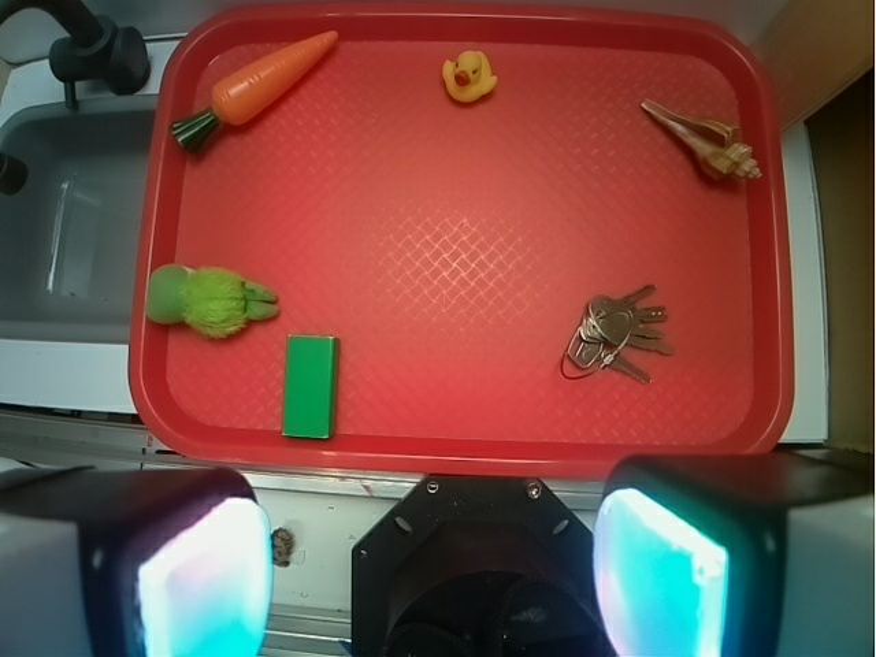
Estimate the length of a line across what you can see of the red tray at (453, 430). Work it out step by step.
True size: about 42.2 cm
Opposite edges: (142, 229), (788, 250)
Size in pixels = sqrt((788 - 142)^2 + (250 - 229)^2) = 646 px
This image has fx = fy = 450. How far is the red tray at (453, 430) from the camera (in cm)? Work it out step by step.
Distance from the camera = focal length * true size / size in pixels = 450 * 42.2 / 646 = 29.4 cm
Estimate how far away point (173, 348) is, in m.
0.294
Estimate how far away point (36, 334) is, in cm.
31.4
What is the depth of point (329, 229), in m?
0.298
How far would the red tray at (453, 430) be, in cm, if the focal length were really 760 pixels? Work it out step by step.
Distance from the camera = focal length * true size / size in pixels = 760 * 42.2 / 646 = 49.6 cm
